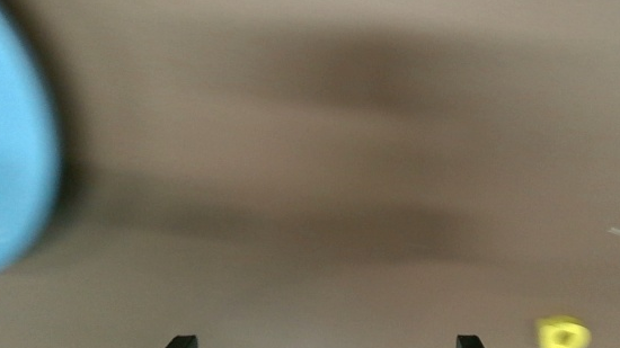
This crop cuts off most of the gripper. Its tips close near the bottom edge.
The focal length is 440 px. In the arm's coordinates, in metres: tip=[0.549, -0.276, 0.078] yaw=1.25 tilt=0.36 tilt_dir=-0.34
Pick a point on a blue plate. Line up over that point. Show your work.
Blue plate: pixel (26, 139)
Where the gripper would land: (338, 224)
Error right in the picture ≈ -0.143 m
Error up in the picture ≈ 0.060 m
Picture right, in the arm's axes = (cos(yaw), sin(yaw)) = (cos(1.25), sin(1.25)) = (0.315, 0.949)
Picture up, in the arm's axes = (-sin(yaw), cos(yaw)) = (-0.949, 0.315)
Move = error right × picture right + error up × picture up = -0.143 × (0.315, 0.949) + 0.060 × (-0.949, 0.315) = (-0.102, -0.117) m
Target = tip + move = (0.549, -0.276) + (-0.102, -0.117) = (0.447, -0.393) m
Length of the move = √((-0.102)² + (-0.117)²) = 0.155 m
Lined up to begin with (within 0.02 m)? 0.155 ≥ 0.02, so no
